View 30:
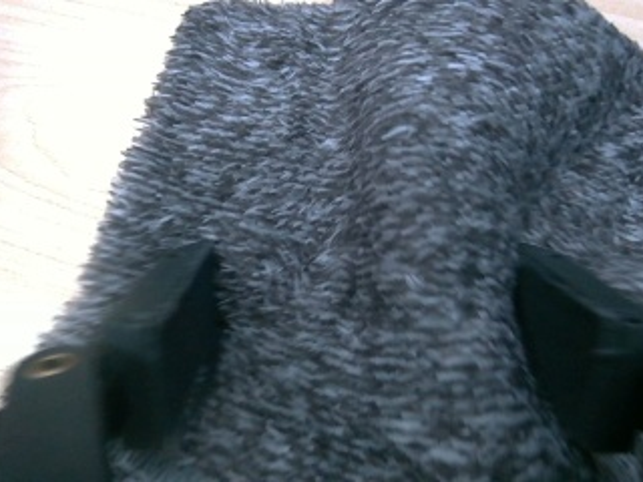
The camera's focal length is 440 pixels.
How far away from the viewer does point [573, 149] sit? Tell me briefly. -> 9.9cm, roughly.
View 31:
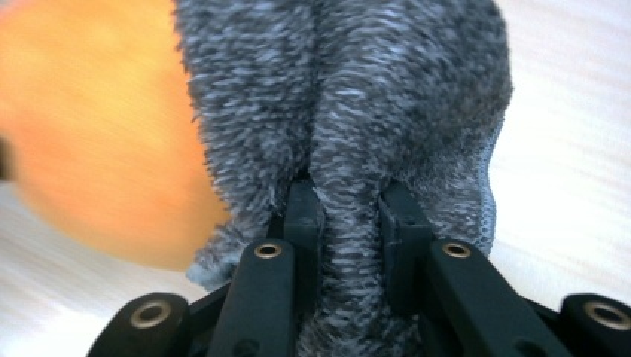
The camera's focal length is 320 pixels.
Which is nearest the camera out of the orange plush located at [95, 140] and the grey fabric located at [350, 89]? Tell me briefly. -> Looks like the grey fabric.
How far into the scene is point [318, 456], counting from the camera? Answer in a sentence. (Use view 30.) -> The depth is 7.9cm.
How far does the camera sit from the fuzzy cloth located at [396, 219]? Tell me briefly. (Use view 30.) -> Somewhere near 7.8cm.
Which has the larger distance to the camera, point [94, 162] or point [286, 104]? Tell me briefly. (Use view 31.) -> Probably point [94, 162].
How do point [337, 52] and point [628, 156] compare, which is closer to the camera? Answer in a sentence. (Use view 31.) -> Point [337, 52] is closest.
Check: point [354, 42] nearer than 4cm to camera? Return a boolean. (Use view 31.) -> false
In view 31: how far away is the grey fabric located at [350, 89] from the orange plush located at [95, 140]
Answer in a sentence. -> It comes to 8.9cm.
